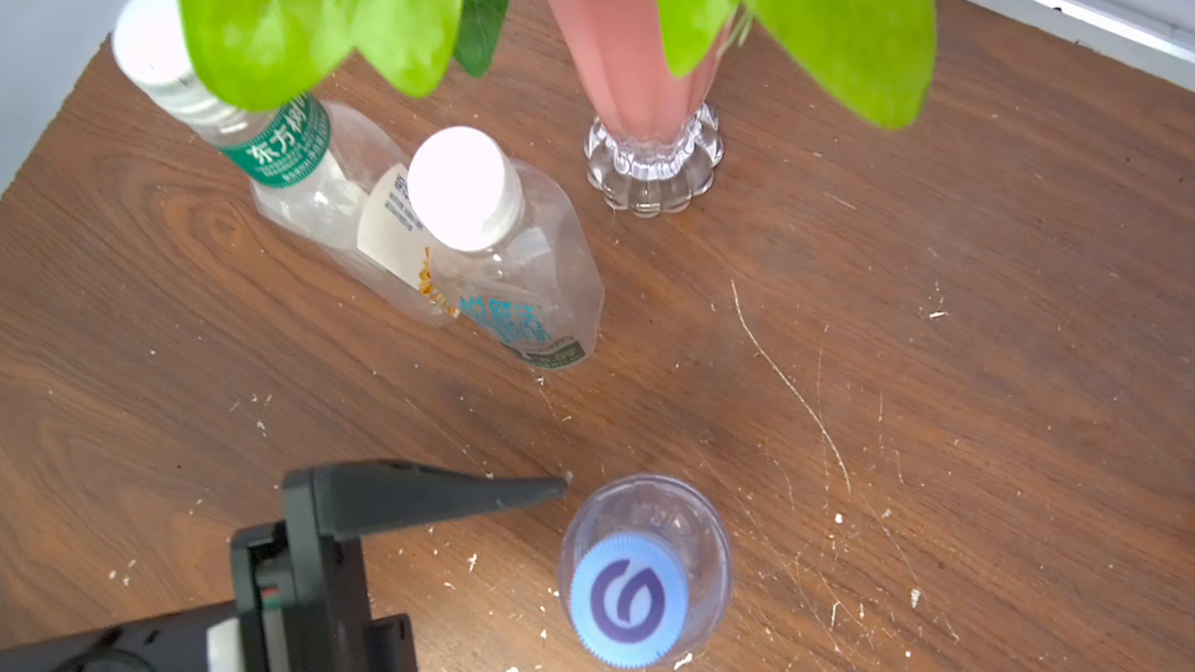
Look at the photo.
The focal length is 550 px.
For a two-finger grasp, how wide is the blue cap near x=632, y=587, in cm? It's about 3.2 centimetres across.
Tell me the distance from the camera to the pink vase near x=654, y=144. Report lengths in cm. I'd estimate 32.8 centimetres.
